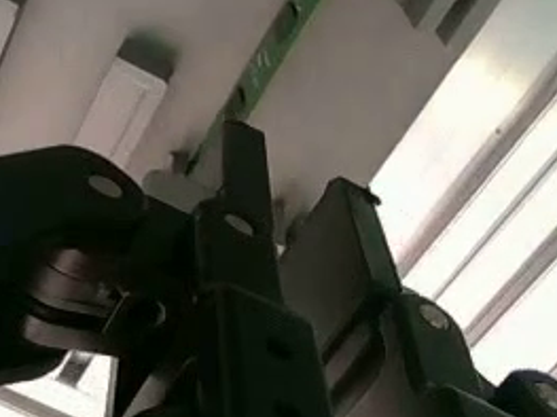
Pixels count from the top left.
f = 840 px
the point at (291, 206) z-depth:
28 cm
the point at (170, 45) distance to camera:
25 cm
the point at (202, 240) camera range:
11 cm
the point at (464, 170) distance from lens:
28 cm
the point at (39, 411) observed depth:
33 cm
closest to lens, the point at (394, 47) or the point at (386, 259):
the point at (386, 259)
